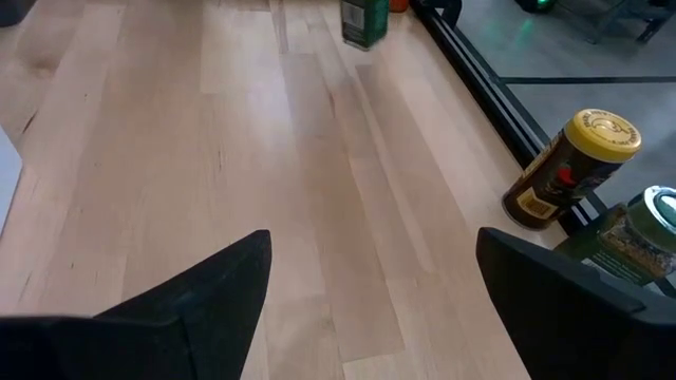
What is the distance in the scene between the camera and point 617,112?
2082 millimetres

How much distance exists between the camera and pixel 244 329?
3.37 inches

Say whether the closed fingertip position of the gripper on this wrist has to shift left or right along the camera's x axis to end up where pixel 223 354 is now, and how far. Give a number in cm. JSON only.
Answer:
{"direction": "left", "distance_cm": 3.5}

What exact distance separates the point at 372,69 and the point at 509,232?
0.263 m

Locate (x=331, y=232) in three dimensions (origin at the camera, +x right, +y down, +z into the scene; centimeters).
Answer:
(-0.4, 3.7, 28.9)

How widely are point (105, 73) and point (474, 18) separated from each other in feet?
9.287

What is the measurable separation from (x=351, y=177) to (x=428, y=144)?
4.15 inches

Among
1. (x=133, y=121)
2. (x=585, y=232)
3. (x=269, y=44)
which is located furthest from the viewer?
(x=269, y=44)

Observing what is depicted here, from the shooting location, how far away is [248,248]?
0.297 ft

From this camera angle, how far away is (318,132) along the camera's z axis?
361 millimetres

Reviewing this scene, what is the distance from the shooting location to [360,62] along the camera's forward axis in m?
0.454

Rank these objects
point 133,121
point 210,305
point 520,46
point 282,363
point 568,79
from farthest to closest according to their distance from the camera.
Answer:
1. point 520,46
2. point 568,79
3. point 133,121
4. point 282,363
5. point 210,305

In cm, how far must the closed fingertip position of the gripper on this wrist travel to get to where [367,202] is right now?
20.7

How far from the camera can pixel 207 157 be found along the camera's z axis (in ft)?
1.039

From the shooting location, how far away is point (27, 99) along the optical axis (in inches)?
12.81

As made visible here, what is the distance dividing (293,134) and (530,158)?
254mm

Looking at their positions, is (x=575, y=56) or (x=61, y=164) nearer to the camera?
(x=61, y=164)

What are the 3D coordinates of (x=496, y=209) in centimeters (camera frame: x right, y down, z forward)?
(15.7, 2.0, 33.5)

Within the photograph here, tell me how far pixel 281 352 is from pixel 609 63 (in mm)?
3181

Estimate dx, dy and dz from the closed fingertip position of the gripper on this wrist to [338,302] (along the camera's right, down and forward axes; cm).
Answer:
(-0.9, 6.6, 14.5)

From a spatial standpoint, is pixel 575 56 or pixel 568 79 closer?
pixel 568 79

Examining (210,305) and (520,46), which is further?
(520,46)

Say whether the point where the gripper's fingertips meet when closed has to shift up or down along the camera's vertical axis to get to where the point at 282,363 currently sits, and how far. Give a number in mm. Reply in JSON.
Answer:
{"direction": "down", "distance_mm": 96}

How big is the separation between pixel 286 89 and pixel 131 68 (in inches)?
6.75

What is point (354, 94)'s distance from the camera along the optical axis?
0.410 meters

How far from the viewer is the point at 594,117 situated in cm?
26.2

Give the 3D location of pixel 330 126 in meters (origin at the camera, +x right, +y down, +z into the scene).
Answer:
(-0.006, -0.068, 0.369)
